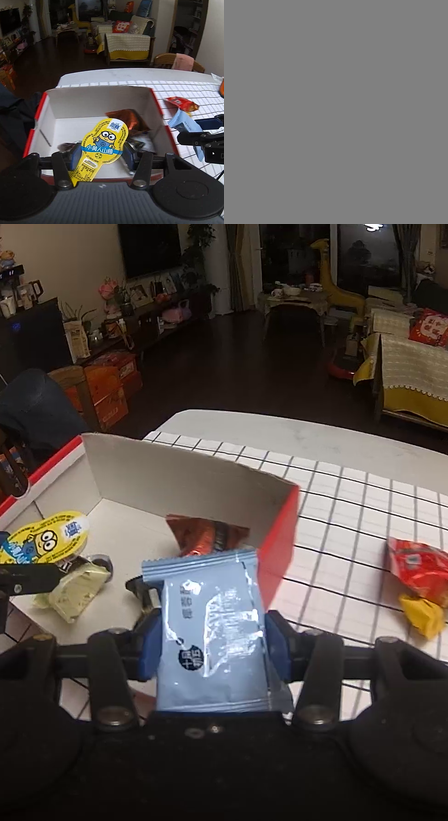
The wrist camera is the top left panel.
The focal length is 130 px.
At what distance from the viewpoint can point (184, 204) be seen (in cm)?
3.9

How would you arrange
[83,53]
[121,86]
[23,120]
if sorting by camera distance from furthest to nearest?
[83,53] > [23,120] > [121,86]

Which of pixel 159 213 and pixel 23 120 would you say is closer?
pixel 159 213

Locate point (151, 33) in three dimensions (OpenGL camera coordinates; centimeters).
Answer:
(68.7, 131.3, -180.7)

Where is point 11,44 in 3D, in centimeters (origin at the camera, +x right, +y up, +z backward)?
(-240.1, 168.5, -210.3)

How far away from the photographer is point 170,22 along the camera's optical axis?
165.3 centimetres

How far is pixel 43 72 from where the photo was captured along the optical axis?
1.927 m

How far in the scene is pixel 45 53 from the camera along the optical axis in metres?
2.578

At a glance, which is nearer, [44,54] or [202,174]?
[202,174]

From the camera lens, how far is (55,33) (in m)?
2.521

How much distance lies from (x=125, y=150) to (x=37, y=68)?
2513mm

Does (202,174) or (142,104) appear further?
(142,104)

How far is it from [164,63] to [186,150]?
2.127 ft

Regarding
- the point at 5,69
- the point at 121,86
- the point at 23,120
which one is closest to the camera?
the point at 121,86

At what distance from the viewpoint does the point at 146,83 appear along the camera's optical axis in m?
0.528

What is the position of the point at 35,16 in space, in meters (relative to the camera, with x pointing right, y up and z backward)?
(-2.414, 3.175, -2.803)

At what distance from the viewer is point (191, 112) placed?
43.2cm

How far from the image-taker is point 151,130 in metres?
0.328

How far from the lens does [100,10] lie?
3.576m

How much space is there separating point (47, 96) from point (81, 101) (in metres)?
0.093

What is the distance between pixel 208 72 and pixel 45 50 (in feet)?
10.958

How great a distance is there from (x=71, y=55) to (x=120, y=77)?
7.437 feet

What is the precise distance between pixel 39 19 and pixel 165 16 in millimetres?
3954
